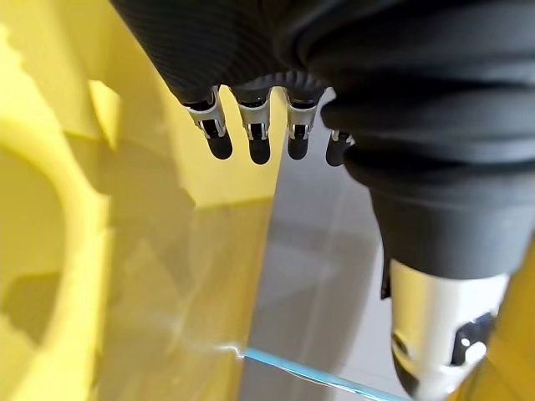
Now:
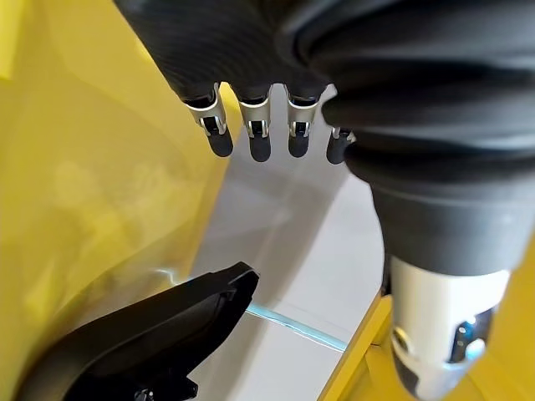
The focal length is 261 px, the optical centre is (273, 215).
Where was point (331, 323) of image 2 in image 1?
hidden
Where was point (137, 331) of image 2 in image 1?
out of view
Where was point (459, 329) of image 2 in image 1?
on the gripper
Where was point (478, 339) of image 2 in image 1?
on the gripper
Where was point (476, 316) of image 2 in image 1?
on the gripper
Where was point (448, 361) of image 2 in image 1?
on the gripper
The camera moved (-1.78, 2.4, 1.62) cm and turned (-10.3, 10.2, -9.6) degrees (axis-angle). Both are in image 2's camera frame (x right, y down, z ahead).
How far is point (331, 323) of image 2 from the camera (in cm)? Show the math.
Match in image 1: hidden, so can't triangulate
Depth by eye ≈ 62.4 cm
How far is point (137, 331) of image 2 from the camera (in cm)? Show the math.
Match in image 1: out of view, so can't triangulate
Depth by eye ≈ 21.1 cm
